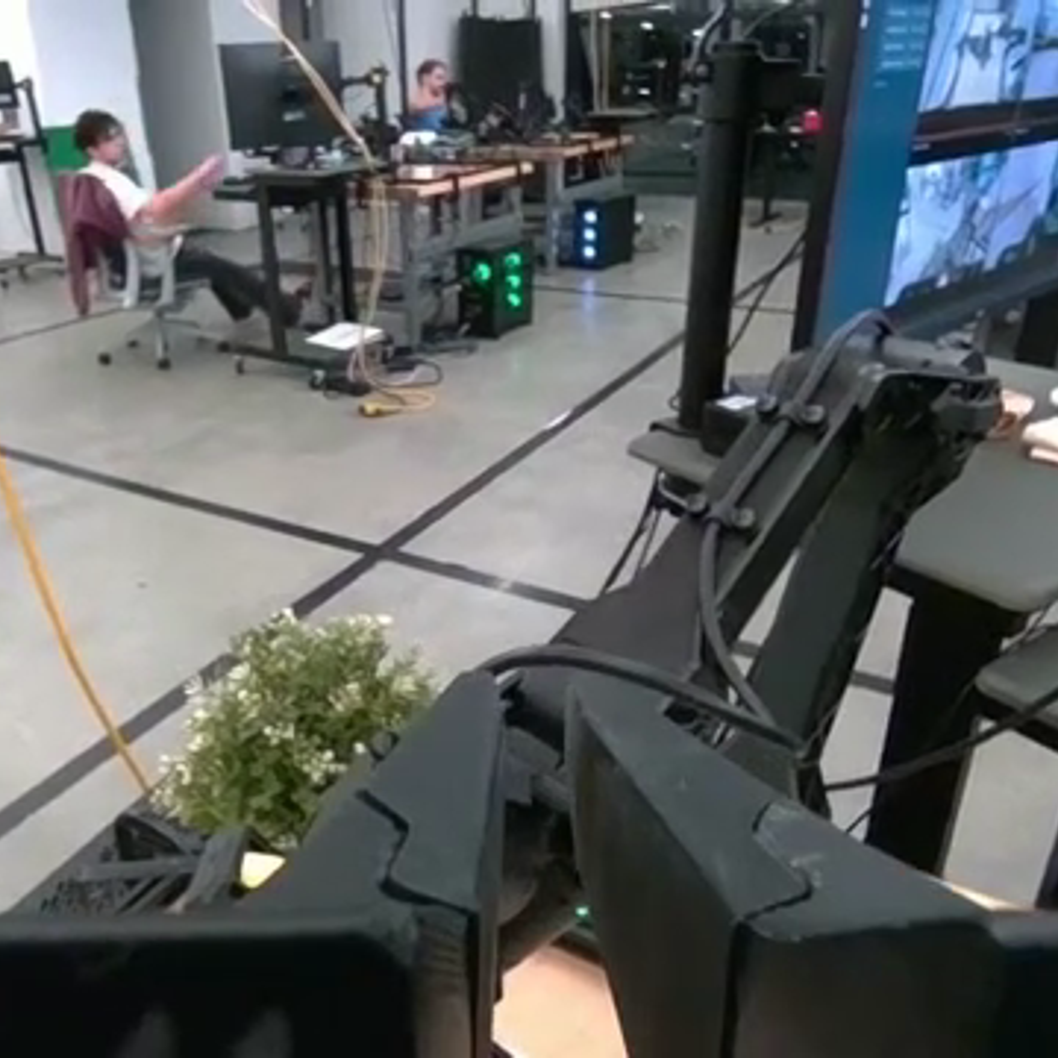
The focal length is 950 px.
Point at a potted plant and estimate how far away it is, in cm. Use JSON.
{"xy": [321, 692], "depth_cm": 55.9}
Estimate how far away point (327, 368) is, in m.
4.477
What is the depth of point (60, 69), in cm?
610.1
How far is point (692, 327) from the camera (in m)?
1.031
